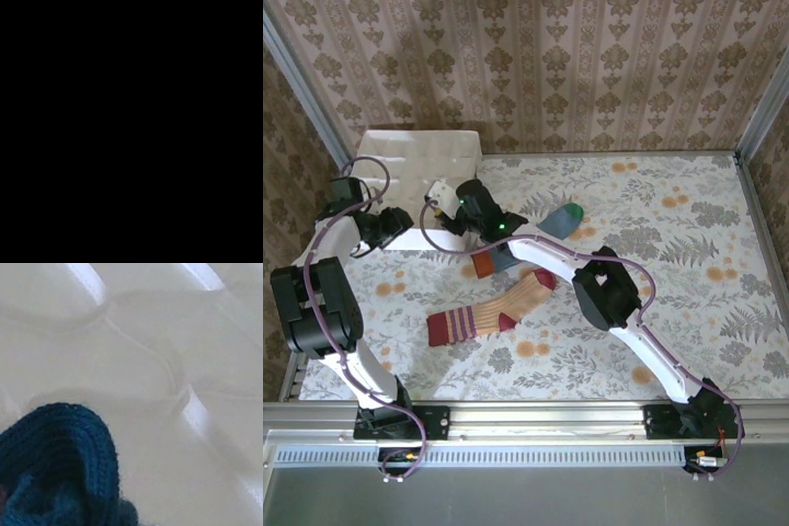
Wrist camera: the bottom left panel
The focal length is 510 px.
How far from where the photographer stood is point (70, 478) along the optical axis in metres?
0.083

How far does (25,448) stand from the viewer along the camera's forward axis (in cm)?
8.0

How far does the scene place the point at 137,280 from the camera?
273mm

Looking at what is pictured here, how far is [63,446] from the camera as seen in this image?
8.3cm

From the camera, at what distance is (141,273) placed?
0.278 m
